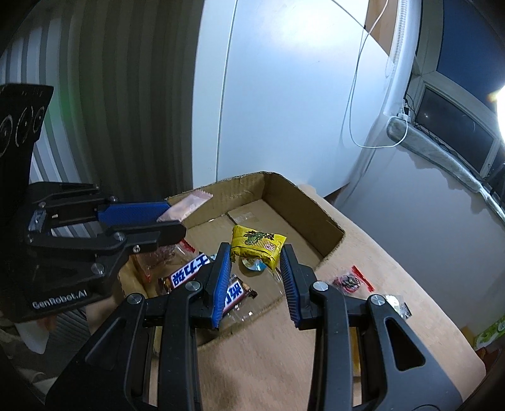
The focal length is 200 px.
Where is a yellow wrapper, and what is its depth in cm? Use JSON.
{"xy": [249, 243], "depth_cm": 11.2}
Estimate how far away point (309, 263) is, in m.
0.26
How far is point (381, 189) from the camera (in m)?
0.63
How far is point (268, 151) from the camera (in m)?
0.31
